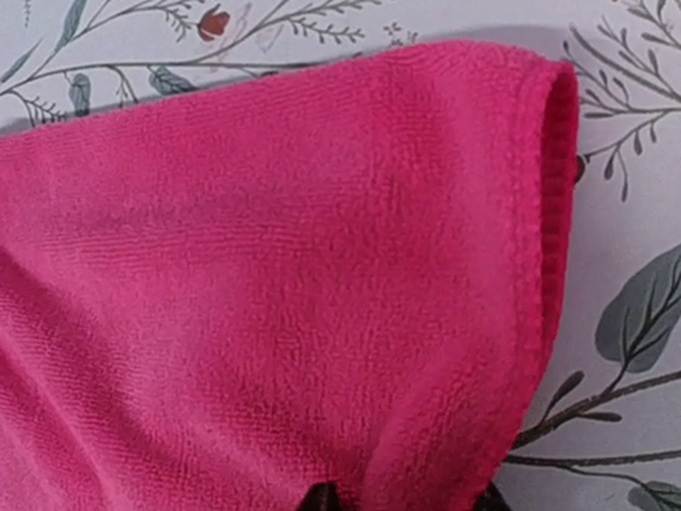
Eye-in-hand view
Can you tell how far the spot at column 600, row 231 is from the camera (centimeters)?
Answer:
9.2
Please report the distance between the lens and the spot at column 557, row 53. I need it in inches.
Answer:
3.9
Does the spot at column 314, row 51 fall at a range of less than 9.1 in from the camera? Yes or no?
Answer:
Yes
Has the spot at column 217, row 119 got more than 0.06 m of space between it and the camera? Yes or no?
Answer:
Yes
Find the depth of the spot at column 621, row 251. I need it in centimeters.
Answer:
9.0
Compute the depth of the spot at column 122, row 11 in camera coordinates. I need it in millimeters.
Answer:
153
